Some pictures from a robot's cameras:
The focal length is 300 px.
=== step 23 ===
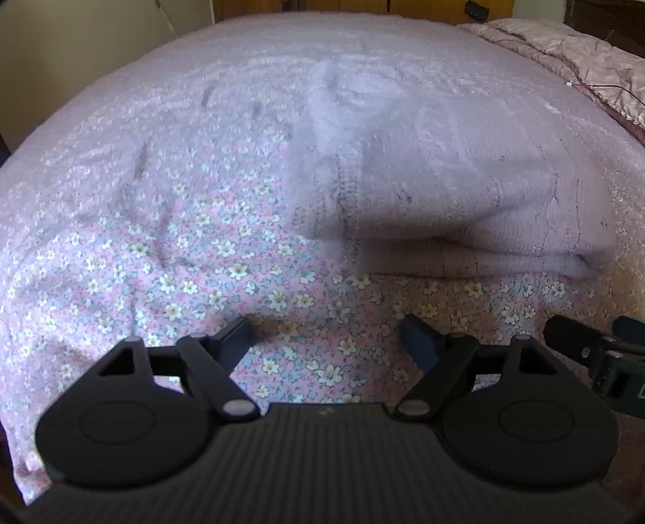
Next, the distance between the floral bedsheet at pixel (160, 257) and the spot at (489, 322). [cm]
~19.2cm
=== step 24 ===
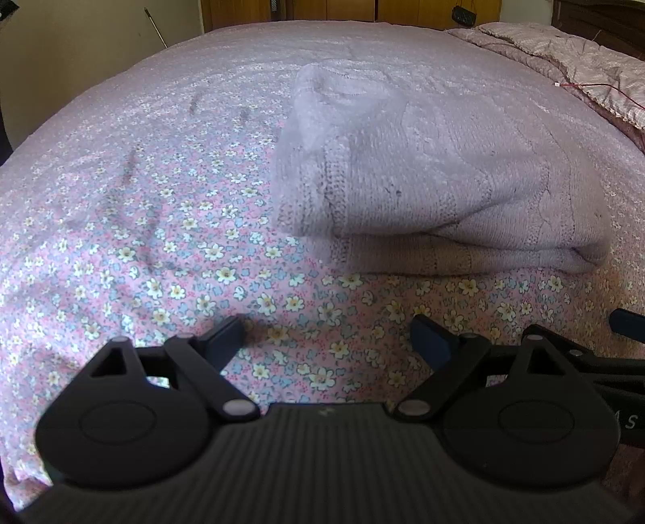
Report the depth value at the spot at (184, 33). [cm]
~227.1cm
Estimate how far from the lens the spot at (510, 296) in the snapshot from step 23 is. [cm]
~14.7cm
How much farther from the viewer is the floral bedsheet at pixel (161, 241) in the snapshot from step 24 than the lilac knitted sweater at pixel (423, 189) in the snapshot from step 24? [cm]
~4.0cm
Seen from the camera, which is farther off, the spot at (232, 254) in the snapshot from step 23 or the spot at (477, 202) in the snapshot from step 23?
the spot at (232, 254) in the snapshot from step 23
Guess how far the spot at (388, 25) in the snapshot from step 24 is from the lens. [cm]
~105.4cm
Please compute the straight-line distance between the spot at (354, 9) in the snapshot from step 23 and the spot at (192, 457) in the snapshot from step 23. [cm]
~302.9cm
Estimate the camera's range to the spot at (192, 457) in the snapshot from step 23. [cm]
~4.2cm
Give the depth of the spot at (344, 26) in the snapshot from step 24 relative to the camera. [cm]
~93.0cm
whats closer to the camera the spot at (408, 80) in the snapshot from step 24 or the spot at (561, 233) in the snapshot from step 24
the spot at (561, 233) in the snapshot from step 24
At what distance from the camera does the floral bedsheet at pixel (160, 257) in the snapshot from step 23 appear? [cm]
~16.3cm
